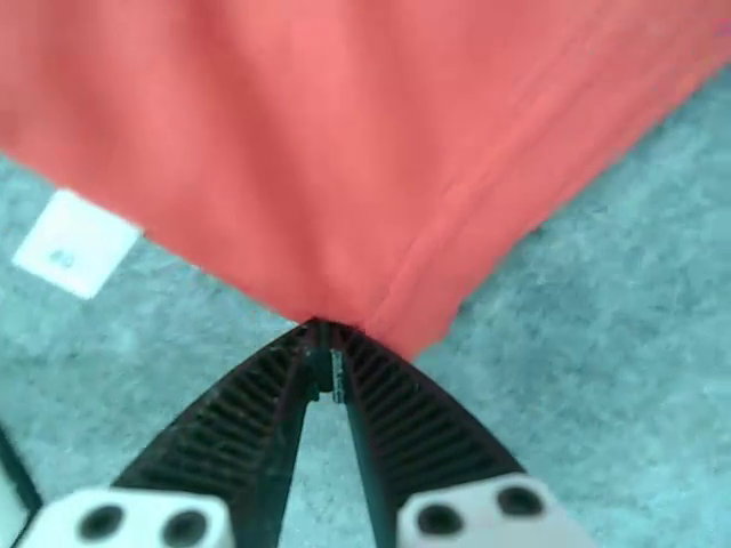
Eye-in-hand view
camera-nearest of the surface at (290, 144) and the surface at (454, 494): The surface at (454, 494).
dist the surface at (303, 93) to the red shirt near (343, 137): 14 millimeters.
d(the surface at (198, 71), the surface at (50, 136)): 40 millimeters.
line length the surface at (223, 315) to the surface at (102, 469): 77 millimeters.
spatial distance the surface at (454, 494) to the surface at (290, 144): 86 millimeters.
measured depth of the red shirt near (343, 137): 126 millimeters.
